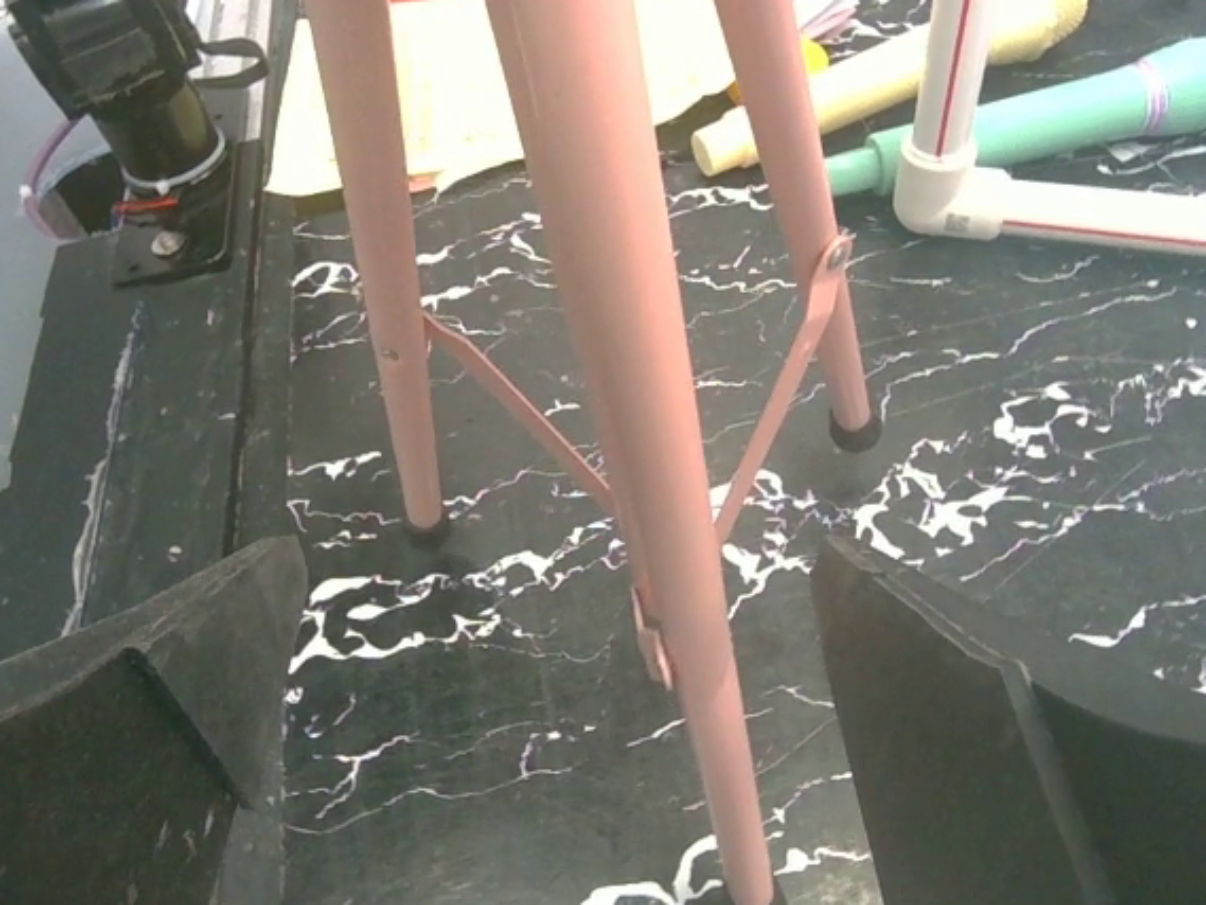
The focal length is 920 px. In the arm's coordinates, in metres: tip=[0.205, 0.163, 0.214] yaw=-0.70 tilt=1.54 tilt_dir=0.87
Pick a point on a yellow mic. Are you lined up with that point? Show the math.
Yellow mic: at (863, 85)
Where the gripper would land, going straight down: (637, 864)
Gap right in the image ≈ 0.148 m
Gap up in the image ≈ 0.377 m
Image right, in the arm's axes = (cos(yaw), sin(yaw)) = (cos(-0.70), sin(-0.70)) = (0.765, -0.644)
Image up, in the arm's axes = (-sin(yaw), cos(yaw)) = (0.644, 0.765)
Move = gap right × image right + gap up × image up = 0.148 × (0.765, -0.644) + 0.377 × (0.644, 0.765) = (0.356, 0.193) m
Goal = tip + move = (0.205, 0.163) + (0.356, 0.193) = (0.561, 0.356) m
Length of the move = √(0.356² + 0.193²) = 0.405 m
Lined up (within 0.02 m)? 0.405 ≥ 0.02, so no
